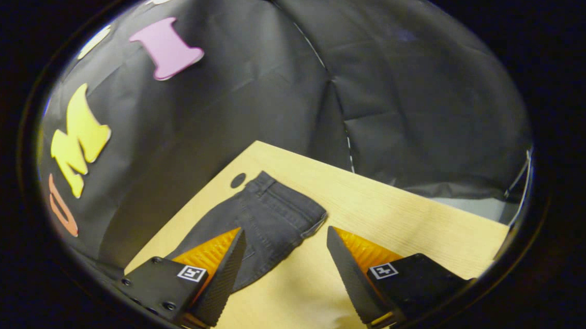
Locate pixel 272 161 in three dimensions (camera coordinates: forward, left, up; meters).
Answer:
(0.365, 0.045, 0.008)

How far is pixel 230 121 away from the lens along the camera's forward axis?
1.517ft

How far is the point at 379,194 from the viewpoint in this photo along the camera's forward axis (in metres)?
0.176

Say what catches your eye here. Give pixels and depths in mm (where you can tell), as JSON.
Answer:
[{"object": "table", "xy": [407, 217], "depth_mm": 133}, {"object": "dark jeans", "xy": [268, 217]}]

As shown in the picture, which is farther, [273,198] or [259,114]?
[259,114]

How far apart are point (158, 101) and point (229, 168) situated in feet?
1.028

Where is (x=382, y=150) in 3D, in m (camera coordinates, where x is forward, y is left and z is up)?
(0.688, -0.422, 0.076)

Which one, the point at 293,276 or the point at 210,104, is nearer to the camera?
the point at 293,276

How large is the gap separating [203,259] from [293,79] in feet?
1.895

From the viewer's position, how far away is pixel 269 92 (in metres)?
0.482

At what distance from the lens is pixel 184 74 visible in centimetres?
31.9

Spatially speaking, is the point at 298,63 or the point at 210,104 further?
the point at 298,63

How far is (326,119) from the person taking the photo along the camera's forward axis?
606 mm

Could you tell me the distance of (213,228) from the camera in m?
0.263

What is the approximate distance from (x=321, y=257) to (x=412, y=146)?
69.5 cm

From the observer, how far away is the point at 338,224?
0.175 m

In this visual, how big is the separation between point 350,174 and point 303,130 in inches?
14.83

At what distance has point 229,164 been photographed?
19.26 inches
